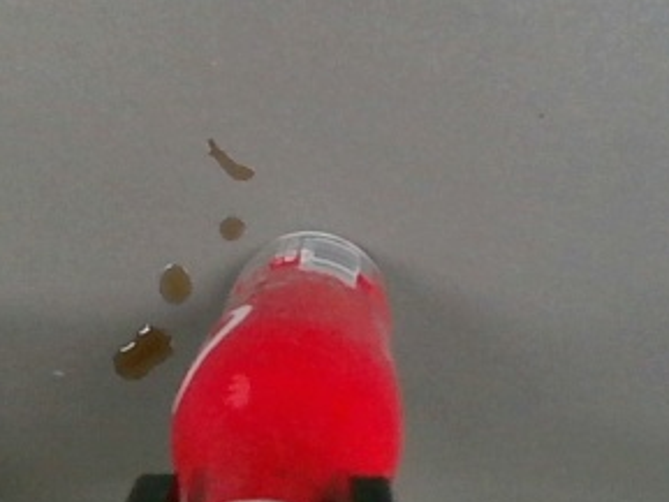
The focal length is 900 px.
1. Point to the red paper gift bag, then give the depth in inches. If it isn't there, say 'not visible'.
not visible
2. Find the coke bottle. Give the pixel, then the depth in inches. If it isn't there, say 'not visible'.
column 283, row 426, 6.4 in
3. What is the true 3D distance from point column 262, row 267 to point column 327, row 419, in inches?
4.2 in
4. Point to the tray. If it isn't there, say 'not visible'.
not visible
